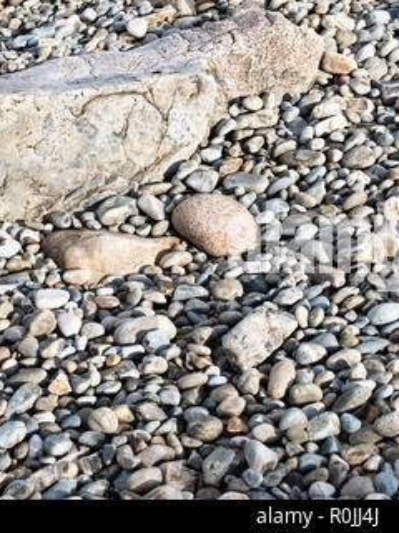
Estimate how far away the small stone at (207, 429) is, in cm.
270.9
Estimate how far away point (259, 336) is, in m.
2.96
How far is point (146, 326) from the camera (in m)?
3.06
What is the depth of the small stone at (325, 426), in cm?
269.7
